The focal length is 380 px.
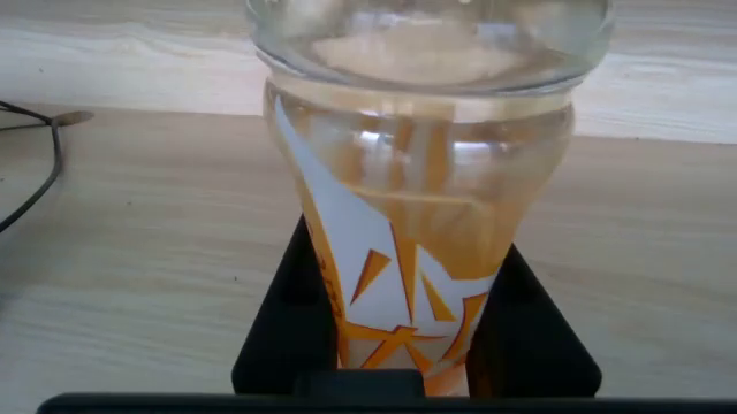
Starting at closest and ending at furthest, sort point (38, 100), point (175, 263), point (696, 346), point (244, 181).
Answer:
1. point (696, 346)
2. point (175, 263)
3. point (244, 181)
4. point (38, 100)

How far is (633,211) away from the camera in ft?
0.94

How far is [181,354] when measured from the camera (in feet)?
0.64

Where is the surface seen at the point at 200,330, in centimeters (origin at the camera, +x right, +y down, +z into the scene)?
(-9.1, 6.7, 20.8)

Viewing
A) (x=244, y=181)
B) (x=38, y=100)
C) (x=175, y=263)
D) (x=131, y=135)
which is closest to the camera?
(x=175, y=263)

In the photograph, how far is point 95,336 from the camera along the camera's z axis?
0.21 m

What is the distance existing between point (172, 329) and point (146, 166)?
20.4 cm

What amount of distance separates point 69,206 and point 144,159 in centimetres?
7.9

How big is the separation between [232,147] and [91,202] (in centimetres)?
12.7

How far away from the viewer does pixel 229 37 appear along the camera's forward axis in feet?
1.31

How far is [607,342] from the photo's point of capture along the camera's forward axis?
0.650ft

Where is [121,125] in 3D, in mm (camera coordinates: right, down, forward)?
(-278, -93, 426)

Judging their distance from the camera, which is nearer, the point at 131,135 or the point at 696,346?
the point at 696,346

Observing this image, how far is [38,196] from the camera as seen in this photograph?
1.026 feet

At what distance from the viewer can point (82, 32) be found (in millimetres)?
425

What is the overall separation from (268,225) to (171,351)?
10.6cm

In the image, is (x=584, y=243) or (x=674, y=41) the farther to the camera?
(x=674, y=41)

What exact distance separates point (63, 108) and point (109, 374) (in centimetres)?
43.5

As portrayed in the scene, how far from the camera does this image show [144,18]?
40.5cm

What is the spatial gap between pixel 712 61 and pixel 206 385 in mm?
505

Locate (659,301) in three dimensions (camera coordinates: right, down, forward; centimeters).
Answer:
(16.8, 5.4, 21.9)

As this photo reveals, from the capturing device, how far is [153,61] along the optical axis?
0.43m

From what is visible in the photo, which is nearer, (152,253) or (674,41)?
(152,253)
